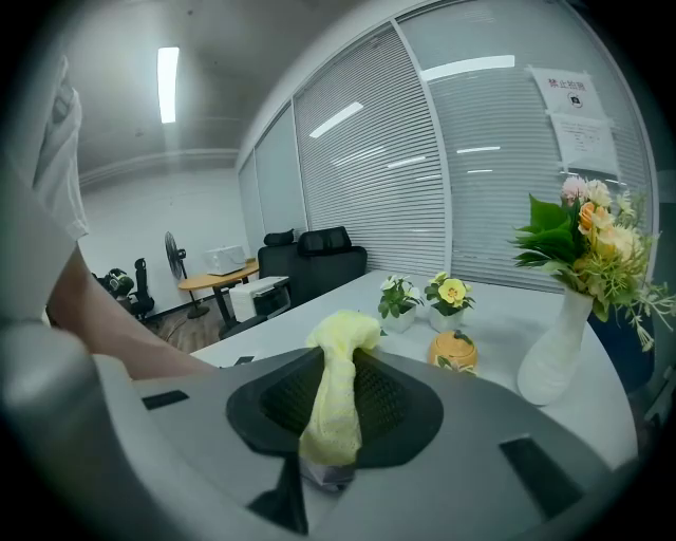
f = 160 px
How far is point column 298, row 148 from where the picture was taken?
Along the camera's viewing axis, point column 298, row 148 is 1.225 metres out.

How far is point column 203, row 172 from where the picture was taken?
Along the camera's viewing axis, point column 203, row 172 is 2.210 metres out.

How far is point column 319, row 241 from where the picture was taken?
Along the camera's viewing axis, point column 319, row 241 is 1.050 metres out.

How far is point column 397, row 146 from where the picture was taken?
Along the camera's viewing axis, point column 397, row 146 is 0.688 metres out.

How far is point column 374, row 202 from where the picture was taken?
Along the camera's viewing axis, point column 374, row 202 is 0.890 metres out.

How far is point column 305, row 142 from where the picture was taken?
Along the camera's viewing axis, point column 305, row 142 is 1.145 metres out.

